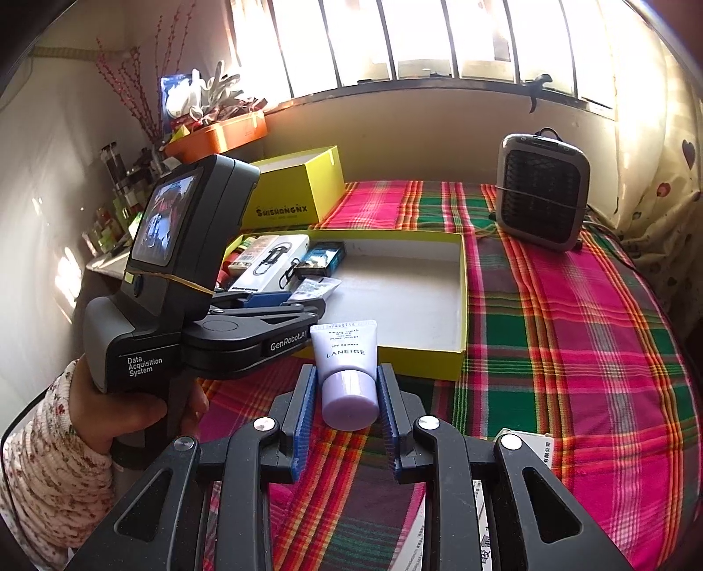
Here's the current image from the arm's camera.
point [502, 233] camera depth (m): 0.304
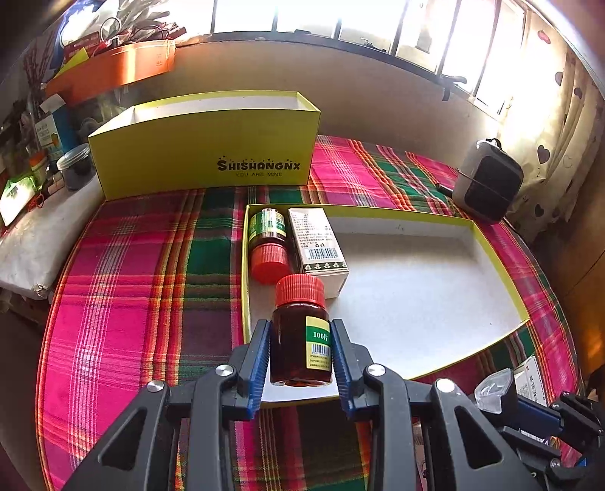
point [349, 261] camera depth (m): 0.203
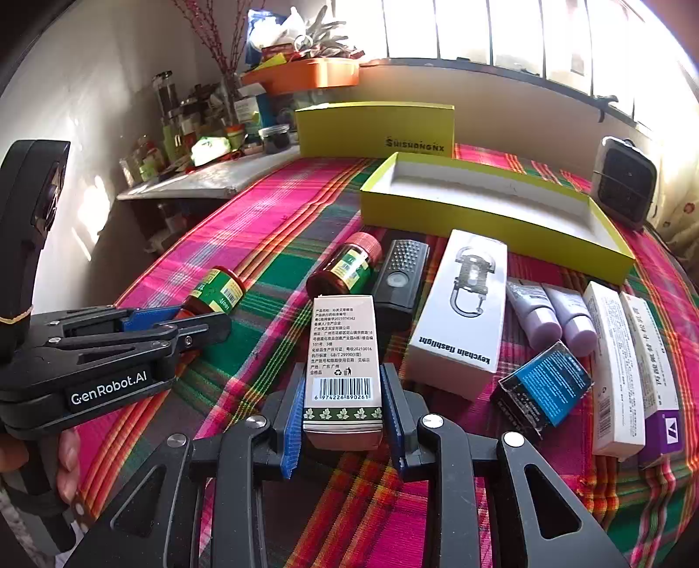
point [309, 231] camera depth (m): 0.247
